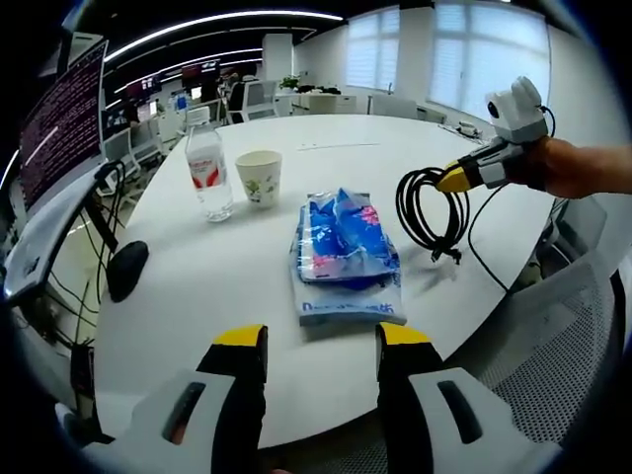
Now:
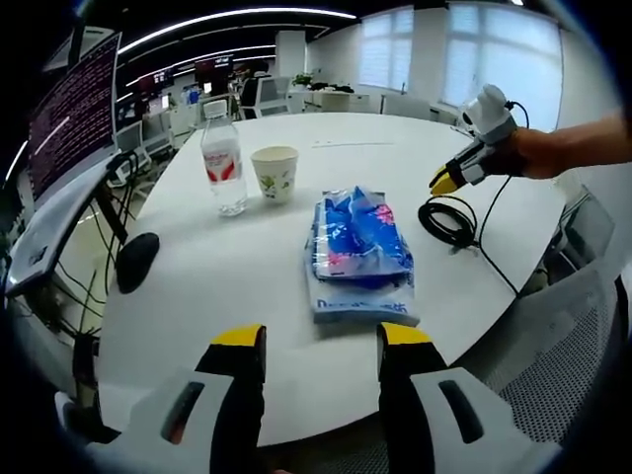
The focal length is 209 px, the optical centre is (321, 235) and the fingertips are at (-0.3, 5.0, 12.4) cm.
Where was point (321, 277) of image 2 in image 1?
[306, 280]
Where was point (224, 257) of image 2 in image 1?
[212, 262]
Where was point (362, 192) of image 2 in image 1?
[347, 193]
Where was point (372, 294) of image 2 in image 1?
[358, 296]
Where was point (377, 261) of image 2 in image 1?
[362, 262]
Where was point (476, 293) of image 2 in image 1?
[465, 292]
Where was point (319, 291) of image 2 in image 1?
[304, 294]
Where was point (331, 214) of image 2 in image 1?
[315, 217]
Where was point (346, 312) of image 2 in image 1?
[331, 314]
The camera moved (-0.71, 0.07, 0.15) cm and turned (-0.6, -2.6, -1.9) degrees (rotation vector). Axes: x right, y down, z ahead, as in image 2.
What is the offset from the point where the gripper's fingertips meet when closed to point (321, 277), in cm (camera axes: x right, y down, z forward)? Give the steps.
Match in image 1: (306, 280)
Lens distortion: small
Without the rotation = (306, 280) rotated by (0.6, 2.6, 1.9) degrees = (314, 277)
Disparity in x = 314 - 321 = -7 px, too small to triangulate
Estimated depth ≈ 20.6 cm
Right of the camera = (x - centre x) × depth / focal length = (321 - 321) × 20.6 / 209 = 0.0 cm
Down from the camera = (y - centre y) × depth / focal length = (277 - 235) × 20.6 / 209 = 4.1 cm
From the fingertips = (right, down, depth) - fingertips = (0.0, 4.1, 20.6) - (-0.3, 5.0, 12.4) = (0.3, -0.9, 8.2) cm
Would closing now pinch that exact spot? no
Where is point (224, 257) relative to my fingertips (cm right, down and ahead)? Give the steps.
Match in image 1: (212, 262)
Lens distortion: small
Without the rotation = (212, 262) rotated by (0.6, 2.6, 1.9) degrees = (223, 256)
Disparity in x = 223 - 224 = -1 px, too small to triangulate
Estimated depth ≈ 24.5 cm
Right of the camera ≈ -12.4 cm
Down from the camera ≈ 2.8 cm
From the fingertips = (right, down, depth) - fingertips = (-12.4, 2.8, 24.5) - (-0.3, 5.0, 12.4) = (-12.1, -2.2, 12.1) cm
Would closing now pinch that exact spot? no
